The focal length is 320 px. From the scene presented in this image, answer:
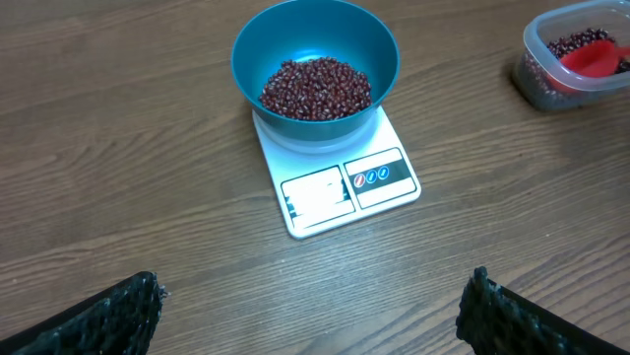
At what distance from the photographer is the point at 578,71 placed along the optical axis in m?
0.38

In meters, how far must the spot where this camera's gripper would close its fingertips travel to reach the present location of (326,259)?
0.24

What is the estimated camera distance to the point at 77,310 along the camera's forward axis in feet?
0.22

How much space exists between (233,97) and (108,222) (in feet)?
0.69

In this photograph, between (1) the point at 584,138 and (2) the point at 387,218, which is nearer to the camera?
(2) the point at 387,218

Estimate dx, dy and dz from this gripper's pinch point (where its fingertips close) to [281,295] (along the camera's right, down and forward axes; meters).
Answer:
(-0.034, 0.083, 0.223)

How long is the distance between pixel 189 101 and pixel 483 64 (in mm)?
412

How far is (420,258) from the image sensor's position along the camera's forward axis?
1.099ft

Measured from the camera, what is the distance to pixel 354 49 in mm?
380

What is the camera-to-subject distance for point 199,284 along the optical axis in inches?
12.70

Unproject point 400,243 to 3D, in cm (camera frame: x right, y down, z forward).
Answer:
(8.9, 6.9, 34.2)

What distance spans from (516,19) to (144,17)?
1.899ft

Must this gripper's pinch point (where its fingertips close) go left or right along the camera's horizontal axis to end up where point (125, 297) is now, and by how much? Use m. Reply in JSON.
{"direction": "left", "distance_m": 0.047}

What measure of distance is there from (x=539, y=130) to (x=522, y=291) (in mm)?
209

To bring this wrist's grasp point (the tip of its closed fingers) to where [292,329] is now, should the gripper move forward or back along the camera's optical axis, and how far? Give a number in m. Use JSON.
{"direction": "forward", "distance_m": 0.210}

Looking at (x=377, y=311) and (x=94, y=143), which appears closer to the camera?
(x=377, y=311)

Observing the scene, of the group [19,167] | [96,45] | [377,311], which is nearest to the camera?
[377,311]

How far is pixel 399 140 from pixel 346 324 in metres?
0.22

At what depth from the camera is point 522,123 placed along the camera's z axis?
409 mm

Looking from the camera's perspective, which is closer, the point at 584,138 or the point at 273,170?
the point at 273,170

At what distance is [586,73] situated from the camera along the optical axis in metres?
0.37

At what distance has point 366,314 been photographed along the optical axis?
31.2 centimetres

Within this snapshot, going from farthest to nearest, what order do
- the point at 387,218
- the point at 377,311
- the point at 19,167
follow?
the point at 19,167 > the point at 387,218 > the point at 377,311

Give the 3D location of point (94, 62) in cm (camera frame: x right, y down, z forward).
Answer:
(-31.6, -16.5, 45.1)

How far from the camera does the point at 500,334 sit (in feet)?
0.27

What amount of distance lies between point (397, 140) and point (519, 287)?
198 millimetres

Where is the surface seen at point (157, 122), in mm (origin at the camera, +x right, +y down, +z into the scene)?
(-204, -71, 407)
